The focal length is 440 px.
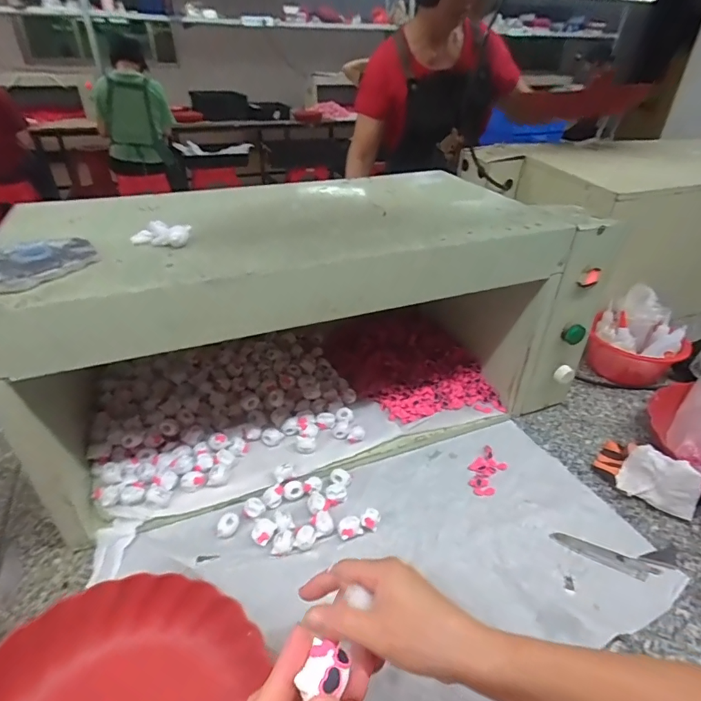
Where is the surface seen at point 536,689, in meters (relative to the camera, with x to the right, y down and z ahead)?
(0.118, 0.215, 0.279)

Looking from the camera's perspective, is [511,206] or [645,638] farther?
[511,206]

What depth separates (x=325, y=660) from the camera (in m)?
0.207

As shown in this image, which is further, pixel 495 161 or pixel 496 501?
pixel 495 161

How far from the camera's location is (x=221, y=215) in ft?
1.693

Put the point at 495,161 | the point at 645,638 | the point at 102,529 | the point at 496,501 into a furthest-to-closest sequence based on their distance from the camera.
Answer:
the point at 495,161 → the point at 496,501 → the point at 102,529 → the point at 645,638

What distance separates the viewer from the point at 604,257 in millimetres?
536

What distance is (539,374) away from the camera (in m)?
0.632

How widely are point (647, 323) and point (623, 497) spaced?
0.331m

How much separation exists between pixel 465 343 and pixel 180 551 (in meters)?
0.489

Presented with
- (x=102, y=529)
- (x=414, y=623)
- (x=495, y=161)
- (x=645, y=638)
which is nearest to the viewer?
(x=414, y=623)

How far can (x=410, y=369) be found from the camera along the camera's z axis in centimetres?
69.0

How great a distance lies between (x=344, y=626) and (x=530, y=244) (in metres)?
0.411

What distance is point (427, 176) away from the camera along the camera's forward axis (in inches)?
27.21

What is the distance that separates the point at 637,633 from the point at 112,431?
60.4 cm

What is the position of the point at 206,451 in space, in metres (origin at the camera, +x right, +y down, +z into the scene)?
(-0.179, 0.125, 0.546)

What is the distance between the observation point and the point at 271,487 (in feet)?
1.707

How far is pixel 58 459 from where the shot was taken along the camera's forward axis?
0.425m

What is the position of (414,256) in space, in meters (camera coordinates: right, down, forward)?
(0.062, -0.092, 0.430)

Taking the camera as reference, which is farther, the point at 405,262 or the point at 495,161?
the point at 495,161

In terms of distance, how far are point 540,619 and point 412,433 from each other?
0.827ft

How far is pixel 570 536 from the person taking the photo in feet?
1.631

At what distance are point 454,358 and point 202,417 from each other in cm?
39.5
